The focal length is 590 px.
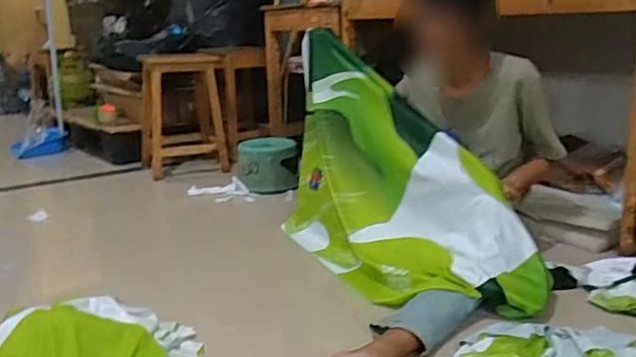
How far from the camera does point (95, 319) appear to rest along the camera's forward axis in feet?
3.343

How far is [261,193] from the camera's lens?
83.19 inches

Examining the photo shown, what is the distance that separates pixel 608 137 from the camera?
2.052 metres

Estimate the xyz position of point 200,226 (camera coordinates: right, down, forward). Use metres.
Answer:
(-0.451, 0.186, 2.267)

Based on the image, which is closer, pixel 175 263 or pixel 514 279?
pixel 514 279

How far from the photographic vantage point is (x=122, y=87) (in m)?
2.724

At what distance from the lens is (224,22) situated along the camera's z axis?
2750mm

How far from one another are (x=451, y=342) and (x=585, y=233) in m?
0.654

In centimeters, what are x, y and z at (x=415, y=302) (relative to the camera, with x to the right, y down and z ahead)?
(19.4, 24.8, 117.8)

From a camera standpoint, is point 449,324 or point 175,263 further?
point 175,263

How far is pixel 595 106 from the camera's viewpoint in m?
2.043

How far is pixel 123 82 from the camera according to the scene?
2690 millimetres

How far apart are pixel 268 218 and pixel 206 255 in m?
0.336

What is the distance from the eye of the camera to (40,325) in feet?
3.192

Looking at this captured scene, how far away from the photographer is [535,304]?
1209 millimetres

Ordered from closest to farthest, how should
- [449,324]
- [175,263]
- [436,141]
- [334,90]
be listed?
[449,324]
[436,141]
[334,90]
[175,263]

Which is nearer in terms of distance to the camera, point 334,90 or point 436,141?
point 436,141

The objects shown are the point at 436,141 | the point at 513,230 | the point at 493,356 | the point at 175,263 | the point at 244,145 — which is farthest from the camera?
the point at 175,263

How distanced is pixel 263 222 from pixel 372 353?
44.76 inches

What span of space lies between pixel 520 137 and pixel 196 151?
56.04 inches

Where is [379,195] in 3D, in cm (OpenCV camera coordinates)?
(15.9, 4.5, 152.1)

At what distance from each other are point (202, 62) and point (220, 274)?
2.731ft

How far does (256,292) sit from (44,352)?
50.74 inches
